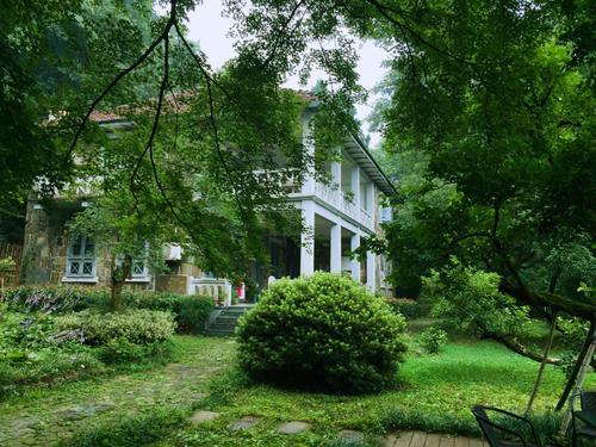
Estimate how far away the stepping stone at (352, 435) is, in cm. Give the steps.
Opposite edges: (338, 433), (363, 437)
Physical span ≈ 23.4 cm
Span in the image = sqrt((363 - 338)^2 + (437 - 433)^2) = 25 px
Focal length ≈ 490 px
Distance from the camera = focal length * physical span / span in the image = 490 * 23.4 / 25 = 458.6 cm
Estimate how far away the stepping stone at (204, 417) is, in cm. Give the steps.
Opposite edges: (190, 421), (218, 413)
Physical span ≈ 31.9 cm
Span in the image = sqrt((218 - 190)^2 + (421 - 413)^2) = 29 px
Distance from the camera = focal length * physical span / span in the image = 490 * 31.9 / 29 = 539.0 cm
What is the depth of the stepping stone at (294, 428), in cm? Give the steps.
Opposite edges: (277, 427), (310, 427)
Physical span ≈ 32.2 cm
Span in the image = 310 - 277 = 33 px
Distance from the camera = focal length * physical span / span in the image = 490 * 32.2 / 33 = 478.1 cm
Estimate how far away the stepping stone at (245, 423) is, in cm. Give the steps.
Opposite edges: (231, 428), (259, 418)
Physical span ≈ 30.6 cm
Span in the image = sqrt((259 - 231)^2 + (428 - 418)^2) = 30 px
Distance from the camera = focal length * physical span / span in the image = 490 * 30.6 / 30 = 499.8 cm
